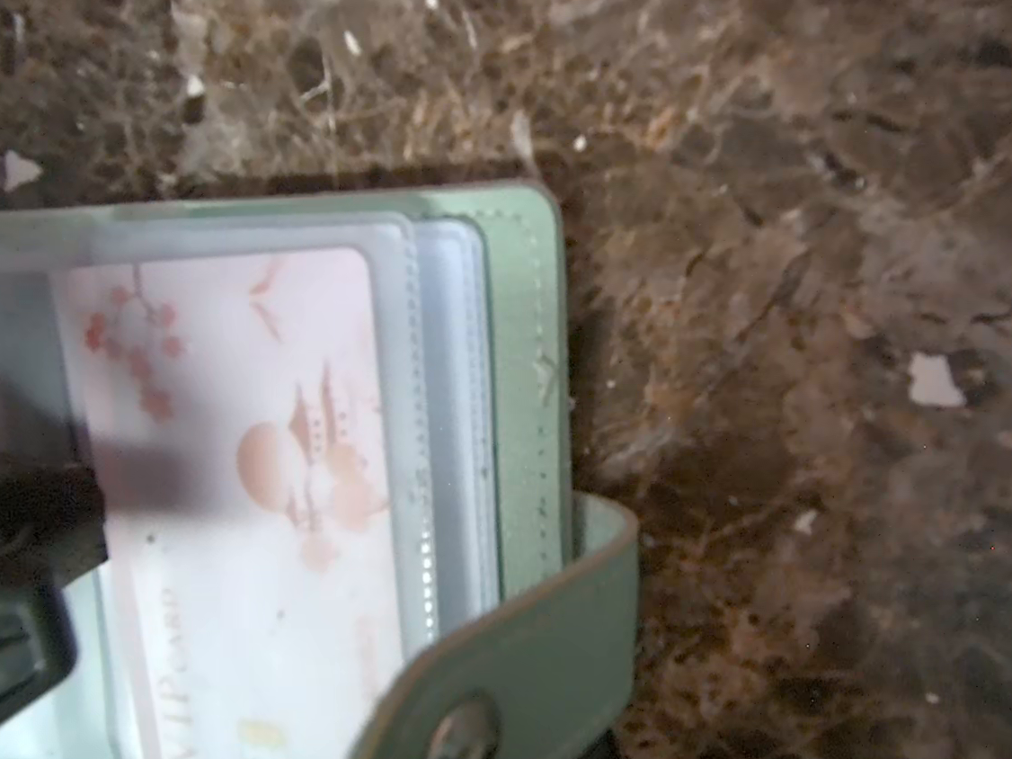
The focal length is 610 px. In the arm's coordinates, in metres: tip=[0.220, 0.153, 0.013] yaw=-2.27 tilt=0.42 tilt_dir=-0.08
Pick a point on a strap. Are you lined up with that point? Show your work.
Strap: pixel (532, 674)
Going straight down, the gripper lands at: (559, 710)
Offset right in the image ≈ 0.004 m
Offset up in the image ≈ 0.025 m
Image right, in the arm's axes = (cos(yaw), sin(yaw)) = (cos(-2.27), sin(-2.27)) = (-0.644, -0.765)
Image up, in the arm's axes = (-sin(yaw), cos(yaw)) = (0.765, -0.644)
Move = offset right × image right + offset up × image up = 0.004 × (-0.644, -0.765) + 0.025 × (0.765, -0.644) = (0.017, -0.019) m
Target = tip + move = (0.220, 0.153) + (0.017, -0.019) = (0.237, 0.134) m
Length of the move = √(0.017² + (-0.019)²) = 0.025 m
Lined up (within 0.02 m)? 0.025 ≥ 0.02, so no
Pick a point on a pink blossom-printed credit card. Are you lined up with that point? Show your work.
Pink blossom-printed credit card: pixel (220, 352)
Going straight down, the gripper lands at: (559, 710)
Offset right in the image ≈ -0.049 m
Offset up in the image ≈ 0.055 m
Image right, in the arm's axes = (cos(yaw), sin(yaw)) = (cos(-2.27), sin(-2.27)) = (-0.644, -0.765)
Image up, in the arm's axes = (-sin(yaw), cos(yaw)) = (0.765, -0.644)
Move = offset right × image right + offset up × image up = -0.049 × (-0.644, -0.765) + 0.055 × (0.765, -0.644) = (0.074, 0.002) m
Target = tip + move = (0.220, 0.153) + (0.074, 0.002) = (0.294, 0.155) m
Length of the move = √(0.074² + 0.002²) = 0.074 m
Lined up (within 0.02 m)? 0.074 ≥ 0.02, so no
